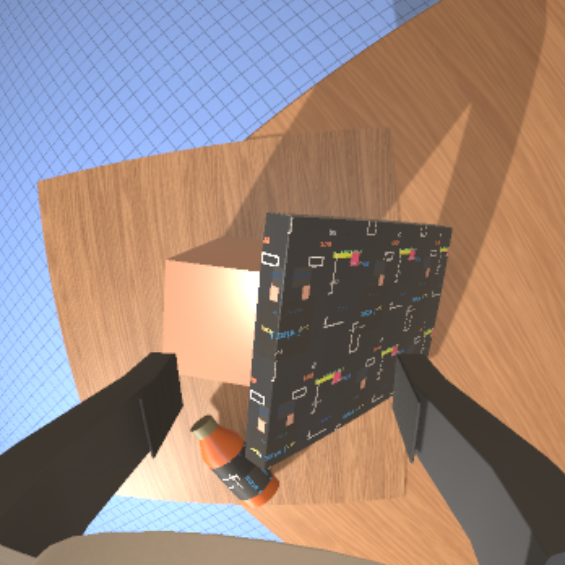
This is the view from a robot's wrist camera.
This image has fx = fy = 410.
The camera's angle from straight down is 14°.
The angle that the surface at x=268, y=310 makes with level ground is 38°.
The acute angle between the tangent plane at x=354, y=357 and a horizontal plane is 52°.
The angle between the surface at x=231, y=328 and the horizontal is 0°.
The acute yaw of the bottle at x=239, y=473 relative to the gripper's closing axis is 57°.
